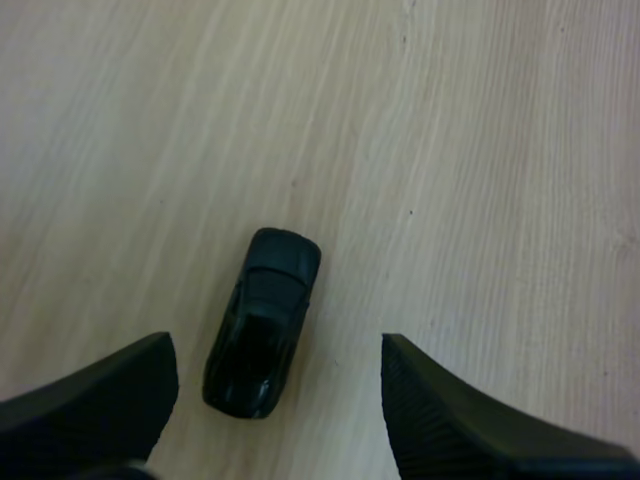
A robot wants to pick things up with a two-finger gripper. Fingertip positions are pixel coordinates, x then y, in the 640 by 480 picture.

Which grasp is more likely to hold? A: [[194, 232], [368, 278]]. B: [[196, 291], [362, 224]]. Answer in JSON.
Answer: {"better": "A", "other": "slips"}

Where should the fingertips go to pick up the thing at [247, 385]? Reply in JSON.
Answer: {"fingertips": [[199, 296], [326, 339]]}

